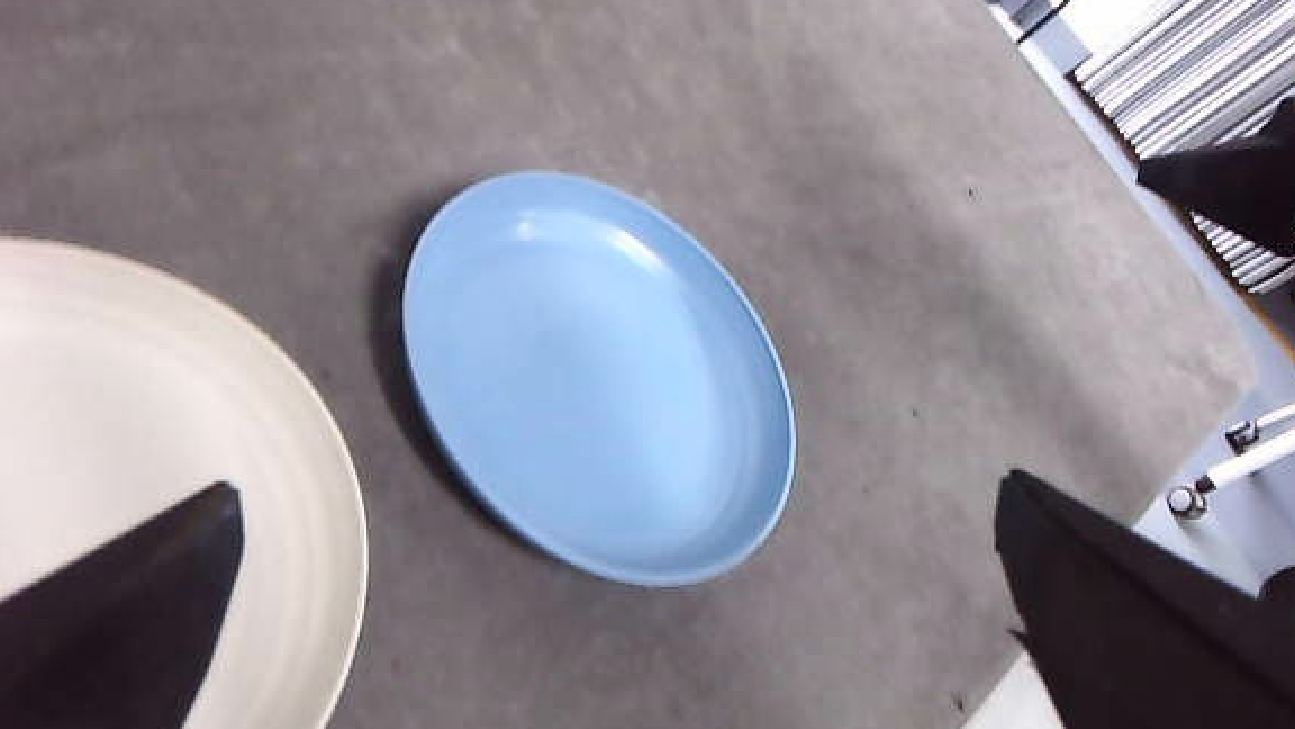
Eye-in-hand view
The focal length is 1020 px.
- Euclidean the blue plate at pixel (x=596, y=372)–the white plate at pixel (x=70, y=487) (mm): 214
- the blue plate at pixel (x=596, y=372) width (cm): 20
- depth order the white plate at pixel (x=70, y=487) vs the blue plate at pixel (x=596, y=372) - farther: blue plate
